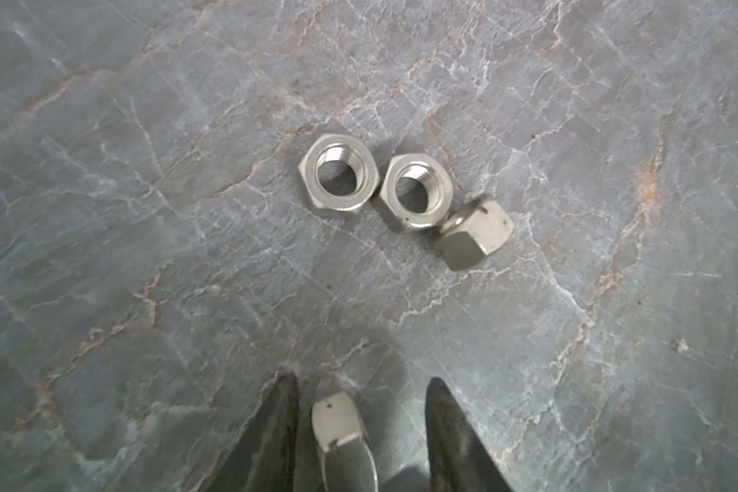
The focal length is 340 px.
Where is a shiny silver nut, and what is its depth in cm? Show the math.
Pixel: (417, 166)
Endpoints: (400, 231), (432, 157)
Apparent size = sqrt((432 - 400)**2 + (231 - 157)**2) = 81 px
Real size ~ 2.6 cm
Distance = focal length * real size / apparent size = 340 * 2.6 / 81 = 10.9 cm
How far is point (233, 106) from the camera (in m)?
0.113
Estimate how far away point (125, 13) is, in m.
0.112
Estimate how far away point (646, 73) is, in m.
0.157
